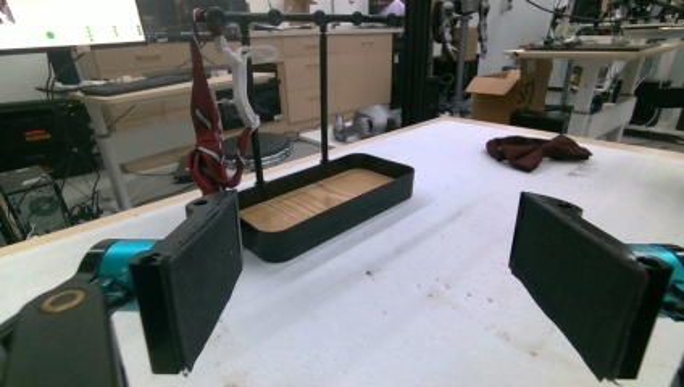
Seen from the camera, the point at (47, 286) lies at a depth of 10.8 in.
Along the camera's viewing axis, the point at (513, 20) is 141.3 in out.
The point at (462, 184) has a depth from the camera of 17.0 in.
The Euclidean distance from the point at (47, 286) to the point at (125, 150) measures 63.2 in.
